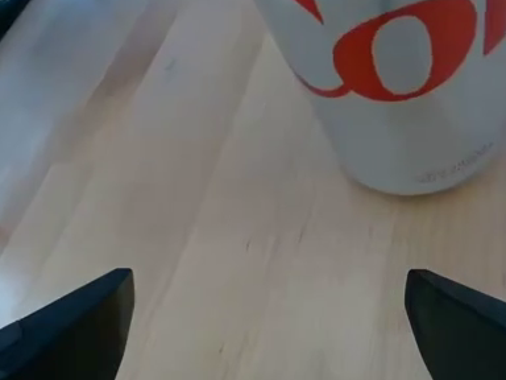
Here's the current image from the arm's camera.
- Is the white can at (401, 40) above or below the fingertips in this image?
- above
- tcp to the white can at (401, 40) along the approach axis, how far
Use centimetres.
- 2.3 centimetres
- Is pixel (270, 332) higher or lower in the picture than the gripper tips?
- lower
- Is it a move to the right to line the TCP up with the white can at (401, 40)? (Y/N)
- Y
